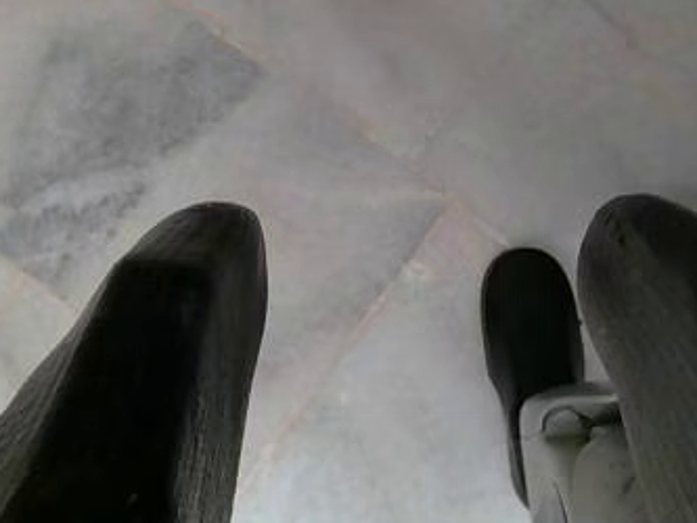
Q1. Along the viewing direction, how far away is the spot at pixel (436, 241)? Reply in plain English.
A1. Its depth is about 67.6 cm.

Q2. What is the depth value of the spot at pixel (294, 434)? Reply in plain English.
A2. It's about 69.1 cm away.

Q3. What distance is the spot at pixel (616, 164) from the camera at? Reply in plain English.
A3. Maybe 65.9 cm.

